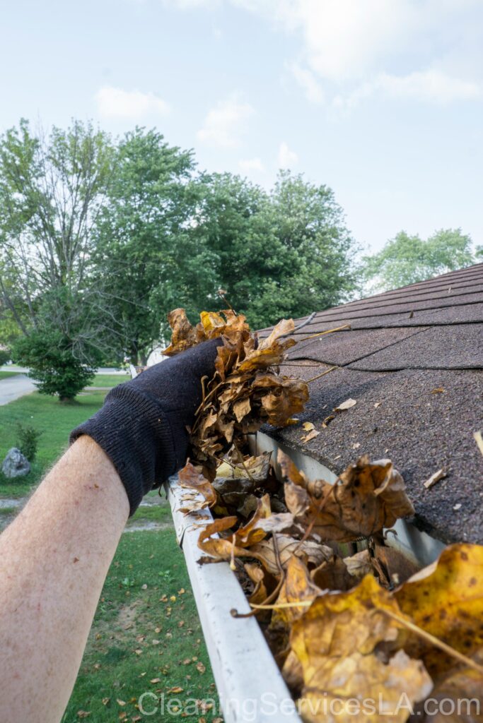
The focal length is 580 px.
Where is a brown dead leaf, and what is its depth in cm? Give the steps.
Position in the image: (348, 500)
Edge pixels: (286, 500), (408, 500)
Apparent span = 408 - 286 = 122 px
True span ≈ 11.8 cm
Depth = focal length · true span / apparent span = 580 · 11.8 / 122 = 56.1 cm
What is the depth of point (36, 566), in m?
0.690
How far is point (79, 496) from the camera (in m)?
0.767
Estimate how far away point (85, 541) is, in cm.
74.1
